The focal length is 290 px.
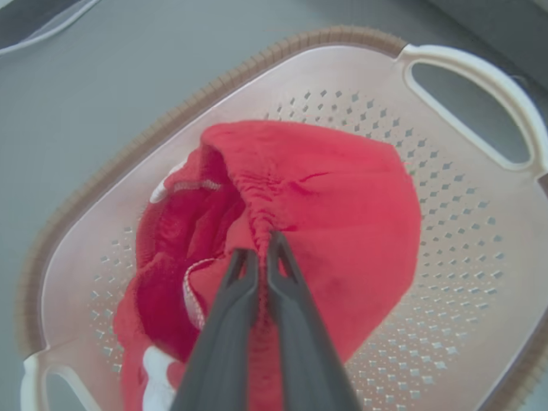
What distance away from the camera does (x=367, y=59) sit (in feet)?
0.62

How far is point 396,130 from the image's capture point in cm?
21.1

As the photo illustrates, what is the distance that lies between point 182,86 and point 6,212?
25.4 centimetres

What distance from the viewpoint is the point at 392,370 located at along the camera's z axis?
0.18 metres

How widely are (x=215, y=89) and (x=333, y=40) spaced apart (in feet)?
0.27

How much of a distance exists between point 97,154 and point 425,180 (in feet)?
1.14

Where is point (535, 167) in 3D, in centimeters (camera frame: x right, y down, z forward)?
(14.1, -2.1, 15.3)

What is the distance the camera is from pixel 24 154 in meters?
0.34

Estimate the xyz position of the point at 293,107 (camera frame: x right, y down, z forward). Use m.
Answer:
(0.016, -0.079, 0.235)

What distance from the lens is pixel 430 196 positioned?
0.713ft

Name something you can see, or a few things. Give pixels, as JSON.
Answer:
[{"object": "basket", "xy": [304, 36]}, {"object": "jersey", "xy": [339, 188]}]

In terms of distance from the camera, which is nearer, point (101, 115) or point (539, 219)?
point (539, 219)

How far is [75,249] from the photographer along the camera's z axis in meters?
0.18

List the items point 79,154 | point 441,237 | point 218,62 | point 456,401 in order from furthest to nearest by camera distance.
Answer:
point 218,62 > point 79,154 > point 441,237 > point 456,401

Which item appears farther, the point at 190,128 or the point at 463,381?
the point at 190,128

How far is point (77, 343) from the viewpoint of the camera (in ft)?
0.60

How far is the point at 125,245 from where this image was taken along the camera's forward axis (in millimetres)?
223

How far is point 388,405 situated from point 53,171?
402 mm
